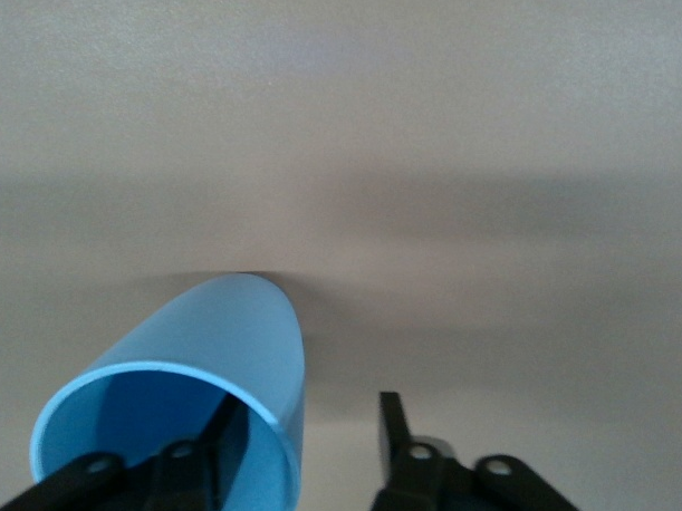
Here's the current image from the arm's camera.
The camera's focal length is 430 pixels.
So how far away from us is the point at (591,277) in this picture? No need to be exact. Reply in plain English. I'd estimate 22 cm.
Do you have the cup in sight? Yes.
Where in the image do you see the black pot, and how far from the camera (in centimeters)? This image doesn't seem to have a black pot in it.
